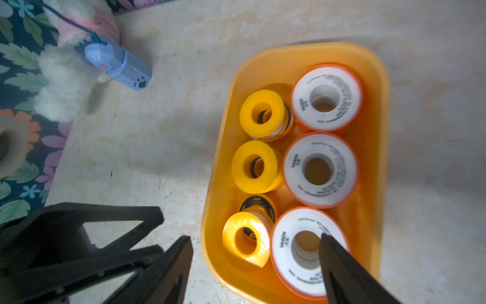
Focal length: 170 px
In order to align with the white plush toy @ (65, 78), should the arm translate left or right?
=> left
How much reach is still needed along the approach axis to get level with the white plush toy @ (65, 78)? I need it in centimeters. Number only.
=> 24
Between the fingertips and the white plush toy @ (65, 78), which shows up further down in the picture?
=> the fingertips
